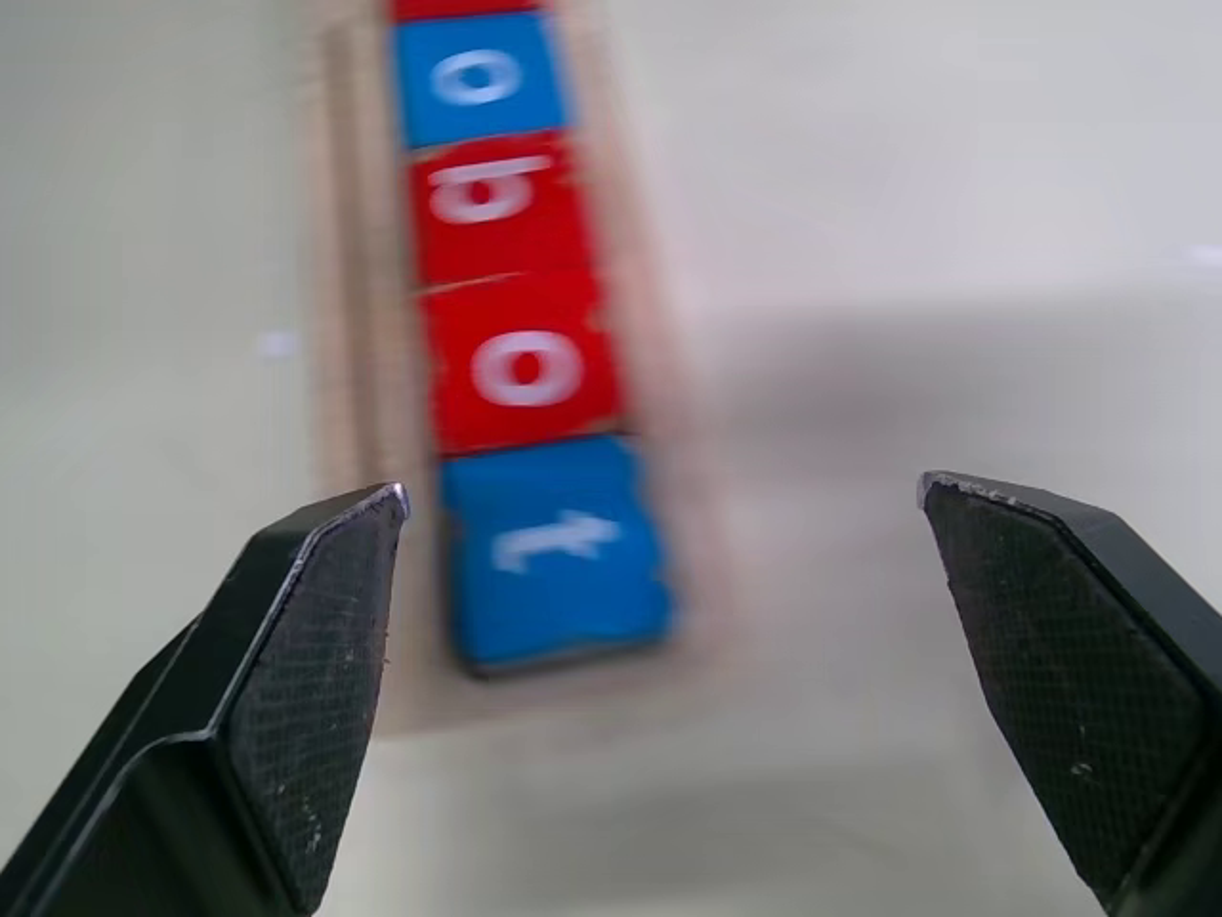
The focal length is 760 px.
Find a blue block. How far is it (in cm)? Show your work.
Position in the image: (478, 75)
Opposite edges: (400, 87), (551, 65)
Span in the image = sqrt((551 - 400)^2 + (87 - 65)^2) = 153 px
Actual span ≈ 3.0 cm
Distance = focal length * actual span / span in the image = 760 * 3.0 / 153 = 14.9 cm
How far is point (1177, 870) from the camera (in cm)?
6.1
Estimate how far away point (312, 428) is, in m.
0.13
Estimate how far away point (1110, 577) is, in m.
0.07
